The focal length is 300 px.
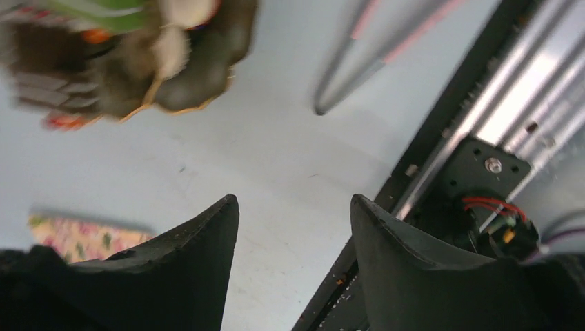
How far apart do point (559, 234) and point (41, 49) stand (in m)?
0.498

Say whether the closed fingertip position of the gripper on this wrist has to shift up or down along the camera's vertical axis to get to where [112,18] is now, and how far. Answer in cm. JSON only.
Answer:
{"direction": "up", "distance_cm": 11.3}

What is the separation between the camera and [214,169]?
403 mm

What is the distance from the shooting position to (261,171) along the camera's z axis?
38.5 centimetres

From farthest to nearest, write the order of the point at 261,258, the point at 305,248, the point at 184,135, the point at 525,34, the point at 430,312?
the point at 261,258, the point at 305,248, the point at 184,135, the point at 525,34, the point at 430,312

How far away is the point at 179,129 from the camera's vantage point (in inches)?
15.34

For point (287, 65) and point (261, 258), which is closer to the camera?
point (287, 65)

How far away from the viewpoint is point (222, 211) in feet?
0.387

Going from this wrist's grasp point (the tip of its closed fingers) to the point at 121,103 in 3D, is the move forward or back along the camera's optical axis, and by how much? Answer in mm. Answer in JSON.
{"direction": "forward", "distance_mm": 82}

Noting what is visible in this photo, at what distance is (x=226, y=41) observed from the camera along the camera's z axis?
29.8 centimetres

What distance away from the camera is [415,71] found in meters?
0.291

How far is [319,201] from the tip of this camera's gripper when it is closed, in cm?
23.6

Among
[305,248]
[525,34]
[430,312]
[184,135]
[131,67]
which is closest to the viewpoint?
[430,312]

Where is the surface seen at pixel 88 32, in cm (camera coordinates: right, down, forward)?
(-14.4, -9.3, 20.4)

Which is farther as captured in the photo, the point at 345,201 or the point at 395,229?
the point at 345,201

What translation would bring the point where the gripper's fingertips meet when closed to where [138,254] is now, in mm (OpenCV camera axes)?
(-41, 6, -71)

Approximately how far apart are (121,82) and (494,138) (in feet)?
1.127

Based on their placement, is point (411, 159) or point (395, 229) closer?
point (395, 229)

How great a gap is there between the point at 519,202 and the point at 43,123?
646mm

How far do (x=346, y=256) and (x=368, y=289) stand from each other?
307 mm

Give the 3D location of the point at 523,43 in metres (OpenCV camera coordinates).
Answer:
(0.200, -0.108, 0.257)

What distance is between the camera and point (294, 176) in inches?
14.78

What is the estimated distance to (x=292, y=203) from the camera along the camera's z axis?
0.394 meters

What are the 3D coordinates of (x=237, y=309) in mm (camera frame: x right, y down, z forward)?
(-100, 250, 516)

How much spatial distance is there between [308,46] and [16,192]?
599mm

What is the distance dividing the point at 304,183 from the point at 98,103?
0.232 m

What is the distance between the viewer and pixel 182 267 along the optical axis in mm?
77
